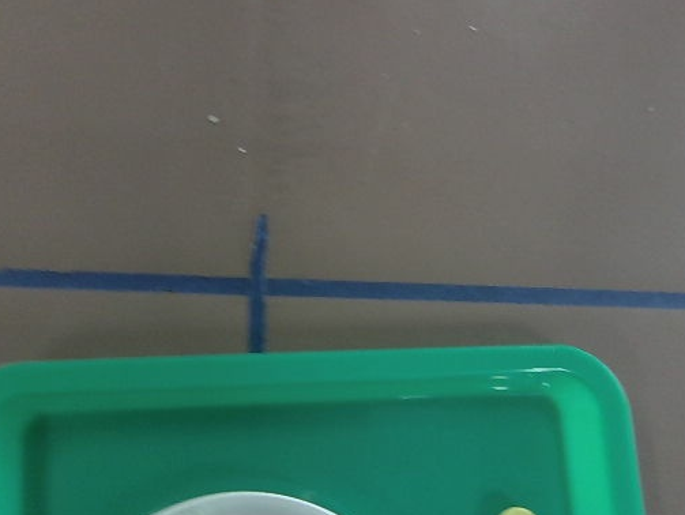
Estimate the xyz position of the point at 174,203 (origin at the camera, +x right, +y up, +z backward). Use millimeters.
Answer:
(-90, 29, -342)

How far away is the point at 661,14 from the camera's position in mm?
395

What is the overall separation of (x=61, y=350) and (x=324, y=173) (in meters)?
0.164

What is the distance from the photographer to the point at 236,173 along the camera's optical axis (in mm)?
350

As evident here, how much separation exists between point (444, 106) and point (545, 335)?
5.61 inches

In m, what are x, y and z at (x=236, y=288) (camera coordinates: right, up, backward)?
(-0.056, -0.016, -0.335)

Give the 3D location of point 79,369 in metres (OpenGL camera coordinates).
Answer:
(-0.121, -0.052, -0.292)

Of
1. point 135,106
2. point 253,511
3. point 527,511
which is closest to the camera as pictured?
point 253,511

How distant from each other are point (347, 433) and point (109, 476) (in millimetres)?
117

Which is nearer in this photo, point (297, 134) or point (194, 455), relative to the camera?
point (194, 455)

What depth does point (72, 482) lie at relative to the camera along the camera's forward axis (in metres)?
0.300

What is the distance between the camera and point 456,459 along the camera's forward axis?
1.065ft

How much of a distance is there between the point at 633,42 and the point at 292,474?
12.80 inches

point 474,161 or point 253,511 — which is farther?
point 474,161

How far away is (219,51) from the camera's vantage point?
1.189ft

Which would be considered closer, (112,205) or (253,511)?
(253,511)

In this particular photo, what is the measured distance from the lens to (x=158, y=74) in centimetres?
35.6

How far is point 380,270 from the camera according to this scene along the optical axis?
13.62 inches

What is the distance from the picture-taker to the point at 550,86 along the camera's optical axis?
0.376 meters

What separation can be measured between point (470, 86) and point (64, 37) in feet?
0.751

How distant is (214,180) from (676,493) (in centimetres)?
30.8

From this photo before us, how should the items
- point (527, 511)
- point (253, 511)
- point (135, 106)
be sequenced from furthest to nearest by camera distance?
point (135, 106) > point (527, 511) > point (253, 511)

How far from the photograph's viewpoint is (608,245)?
0.364m
